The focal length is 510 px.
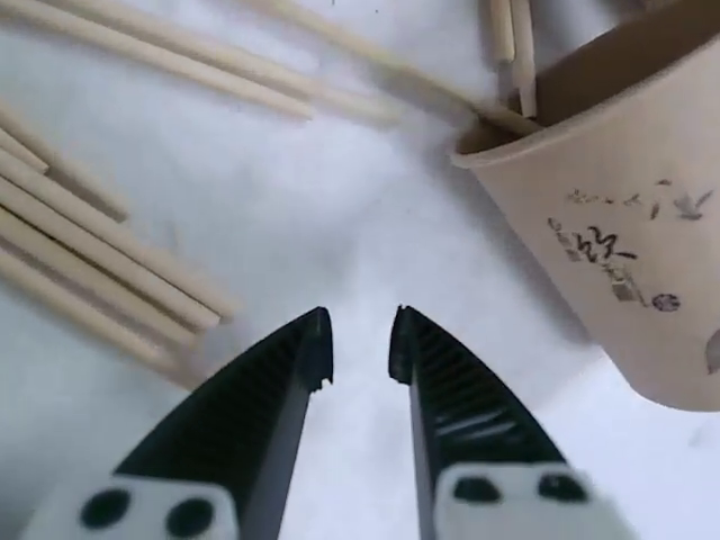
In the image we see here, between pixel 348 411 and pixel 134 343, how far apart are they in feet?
0.215

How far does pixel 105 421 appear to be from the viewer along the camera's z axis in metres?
0.142

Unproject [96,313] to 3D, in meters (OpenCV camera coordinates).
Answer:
(-0.077, 0.012, 0.142)

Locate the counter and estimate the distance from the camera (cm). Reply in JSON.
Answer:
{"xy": [339, 226], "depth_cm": 16.1}

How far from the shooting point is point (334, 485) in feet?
0.517

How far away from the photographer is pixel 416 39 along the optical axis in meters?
0.168

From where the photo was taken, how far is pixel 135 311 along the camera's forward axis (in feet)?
0.471

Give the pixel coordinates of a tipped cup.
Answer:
(629, 248)

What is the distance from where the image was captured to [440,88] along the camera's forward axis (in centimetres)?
17.0

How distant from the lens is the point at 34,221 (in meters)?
0.137

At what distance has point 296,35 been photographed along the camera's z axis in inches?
6.16

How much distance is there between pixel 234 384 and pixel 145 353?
55mm

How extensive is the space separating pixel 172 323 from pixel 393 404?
72 mm

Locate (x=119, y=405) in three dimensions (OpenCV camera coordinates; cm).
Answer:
(-7.1, 3.8, 14.3)

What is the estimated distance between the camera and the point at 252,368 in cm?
10.9

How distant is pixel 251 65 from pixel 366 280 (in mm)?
74
